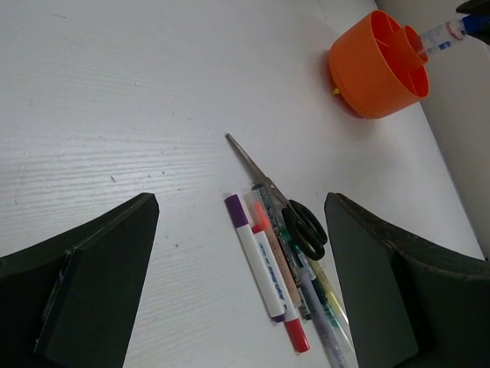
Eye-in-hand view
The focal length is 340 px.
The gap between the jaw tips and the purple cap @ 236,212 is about 17.7 centimeters.
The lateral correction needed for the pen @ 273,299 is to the right.
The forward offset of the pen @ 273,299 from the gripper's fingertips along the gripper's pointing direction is 1.7 centimeters.
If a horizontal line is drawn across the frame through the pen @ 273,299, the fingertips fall above it.
